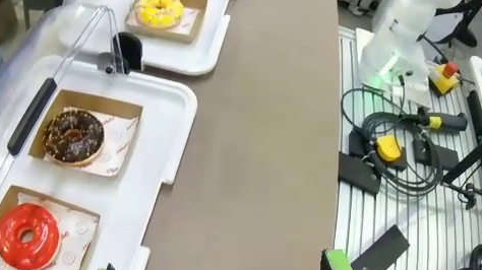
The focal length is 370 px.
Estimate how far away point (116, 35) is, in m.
0.542
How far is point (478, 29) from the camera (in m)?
2.372
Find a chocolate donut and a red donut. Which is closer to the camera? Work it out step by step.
Chocolate donut: pixel (73, 135), depth ≈ 52.9 cm
Red donut: pixel (26, 255), depth ≈ 43.0 cm
Compare the depths: 43.0 < 52.9
Closer to the camera: red donut
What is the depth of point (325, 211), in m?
0.534
